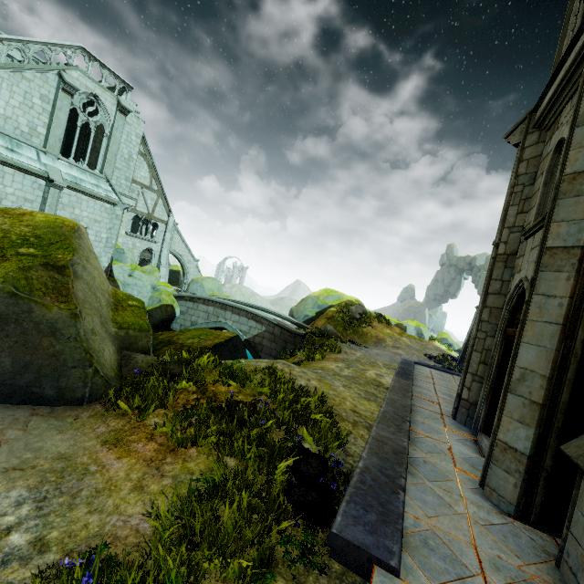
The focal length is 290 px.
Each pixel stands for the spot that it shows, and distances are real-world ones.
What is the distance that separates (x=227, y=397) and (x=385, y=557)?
3685 mm

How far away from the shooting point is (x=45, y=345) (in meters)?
5.31

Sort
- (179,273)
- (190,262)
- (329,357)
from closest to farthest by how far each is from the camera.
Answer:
(329,357) < (190,262) < (179,273)

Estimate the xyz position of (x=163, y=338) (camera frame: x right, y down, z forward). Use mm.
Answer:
(-4531, 1629, 10320)

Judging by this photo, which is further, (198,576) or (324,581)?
(324,581)

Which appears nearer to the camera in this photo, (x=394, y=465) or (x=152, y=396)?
(x=394, y=465)

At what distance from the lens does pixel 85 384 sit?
5336mm

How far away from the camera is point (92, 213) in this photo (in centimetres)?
1867

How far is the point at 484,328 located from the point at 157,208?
2808cm

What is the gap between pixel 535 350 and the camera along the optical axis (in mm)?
4598

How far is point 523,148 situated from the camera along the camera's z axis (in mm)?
8125

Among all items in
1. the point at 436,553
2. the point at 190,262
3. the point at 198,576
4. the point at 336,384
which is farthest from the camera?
the point at 190,262

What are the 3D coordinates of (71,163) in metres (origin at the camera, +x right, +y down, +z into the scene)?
(-13.25, -7.71, 17.56)

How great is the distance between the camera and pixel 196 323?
21.9 m

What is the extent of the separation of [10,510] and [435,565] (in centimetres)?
452

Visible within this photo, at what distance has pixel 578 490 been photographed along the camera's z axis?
11.4 feet

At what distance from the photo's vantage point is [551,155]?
22.1 ft

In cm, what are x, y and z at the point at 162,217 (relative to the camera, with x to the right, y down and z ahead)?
(-1256, -723, 2841)

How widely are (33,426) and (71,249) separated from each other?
4.22 meters

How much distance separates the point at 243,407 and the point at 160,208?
89.6 ft

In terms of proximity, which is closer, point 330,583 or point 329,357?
point 330,583

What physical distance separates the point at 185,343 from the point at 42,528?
6889 millimetres

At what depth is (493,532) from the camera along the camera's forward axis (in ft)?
12.7
